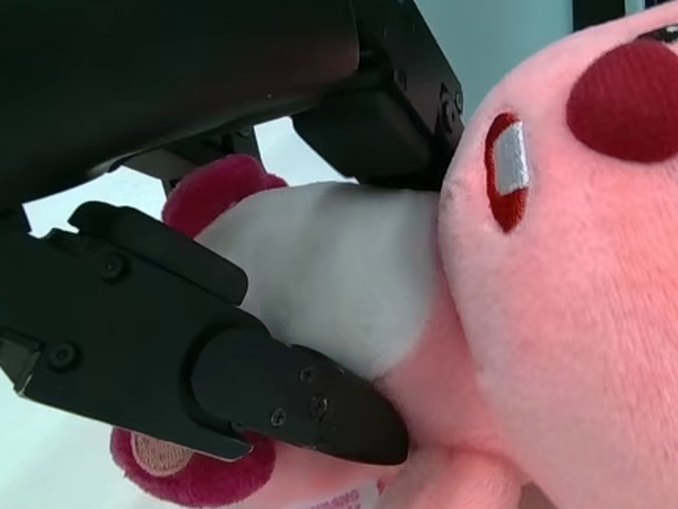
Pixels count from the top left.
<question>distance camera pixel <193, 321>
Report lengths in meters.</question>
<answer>Roughly 0.092 meters</answer>
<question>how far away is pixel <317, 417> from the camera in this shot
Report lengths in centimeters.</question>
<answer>Roughly 10.4 centimeters</answer>
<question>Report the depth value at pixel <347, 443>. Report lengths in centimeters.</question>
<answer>Roughly 10.8 centimeters</answer>
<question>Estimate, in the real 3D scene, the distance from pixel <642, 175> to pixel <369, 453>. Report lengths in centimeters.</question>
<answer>Roughly 6.5 centimeters</answer>
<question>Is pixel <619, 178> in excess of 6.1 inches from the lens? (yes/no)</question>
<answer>No</answer>
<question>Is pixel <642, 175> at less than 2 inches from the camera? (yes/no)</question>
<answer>No</answer>
